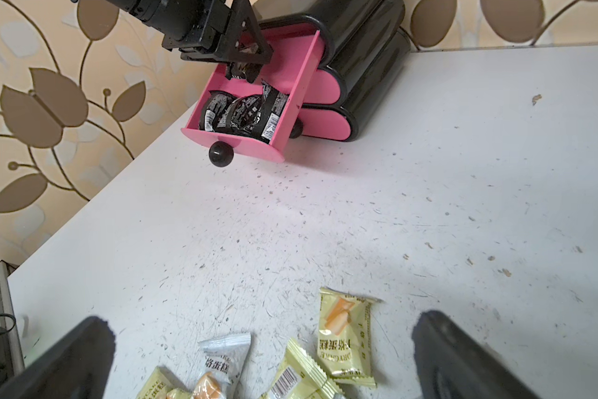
Hey, is the white packet seen at (226, 351) off to the right of your fingertips? Format: JSON
Answer:
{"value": false}
Name the horizontal direction in the image that the yellow packet seen at (344, 318) should be moved to align with the gripper. Format: JSON
Answer:
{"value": "left"}
